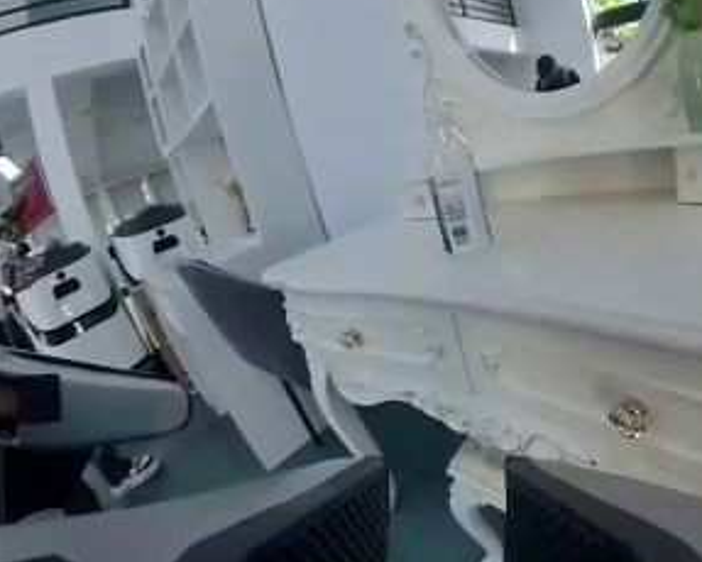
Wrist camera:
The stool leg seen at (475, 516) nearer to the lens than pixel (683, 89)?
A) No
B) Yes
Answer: A
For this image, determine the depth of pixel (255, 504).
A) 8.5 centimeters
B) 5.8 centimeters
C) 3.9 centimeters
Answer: A
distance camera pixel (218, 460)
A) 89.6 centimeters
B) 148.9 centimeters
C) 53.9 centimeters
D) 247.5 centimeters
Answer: B
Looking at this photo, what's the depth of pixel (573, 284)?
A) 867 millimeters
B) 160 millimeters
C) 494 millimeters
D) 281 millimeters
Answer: D
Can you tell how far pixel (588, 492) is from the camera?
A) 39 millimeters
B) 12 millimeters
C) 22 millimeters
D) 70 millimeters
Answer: D
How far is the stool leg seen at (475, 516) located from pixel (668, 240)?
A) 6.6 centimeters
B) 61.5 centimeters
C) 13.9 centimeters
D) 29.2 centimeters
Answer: B
